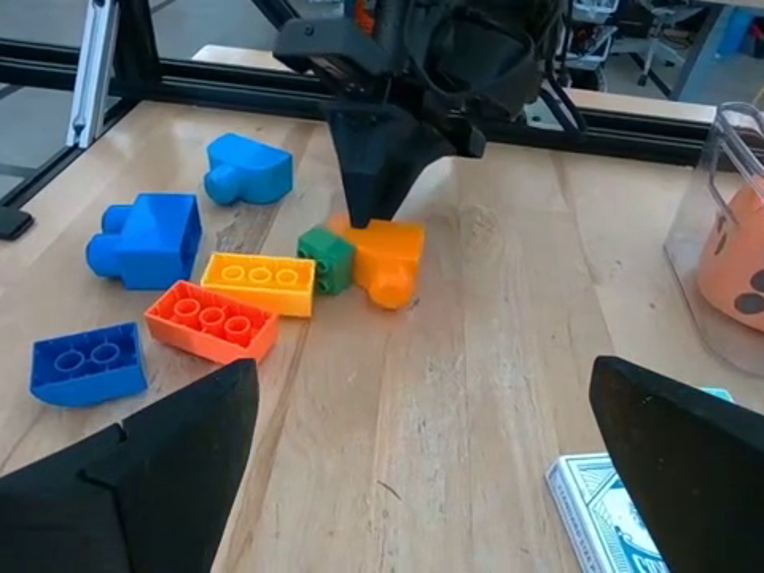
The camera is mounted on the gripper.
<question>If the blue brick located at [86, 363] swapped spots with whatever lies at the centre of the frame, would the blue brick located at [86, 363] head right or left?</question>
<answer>right</answer>
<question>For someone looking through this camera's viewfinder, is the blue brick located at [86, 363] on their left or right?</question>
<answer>left</answer>
